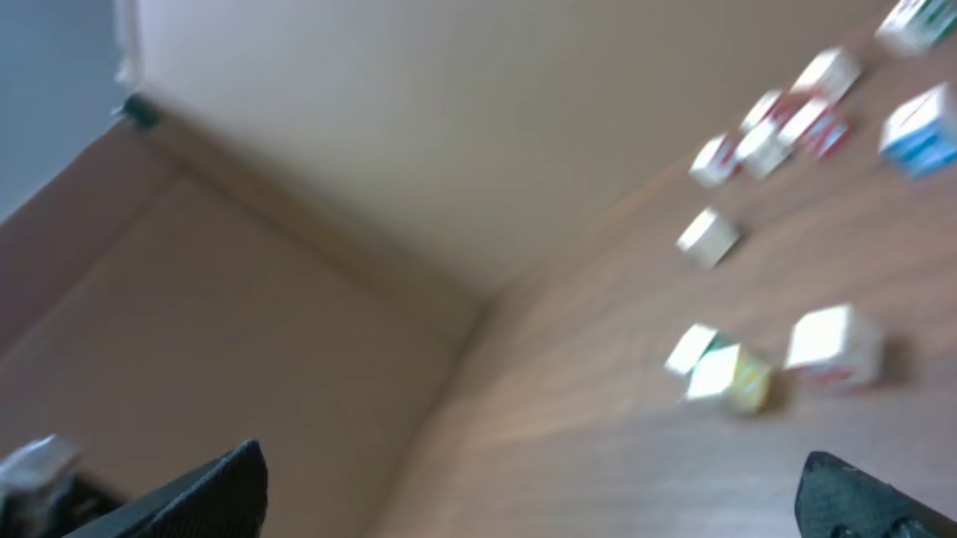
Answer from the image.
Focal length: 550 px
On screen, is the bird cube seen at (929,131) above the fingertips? yes
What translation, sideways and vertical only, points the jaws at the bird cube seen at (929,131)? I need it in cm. right by 22.8, up by 1.7
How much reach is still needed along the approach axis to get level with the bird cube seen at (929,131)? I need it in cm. 25.2
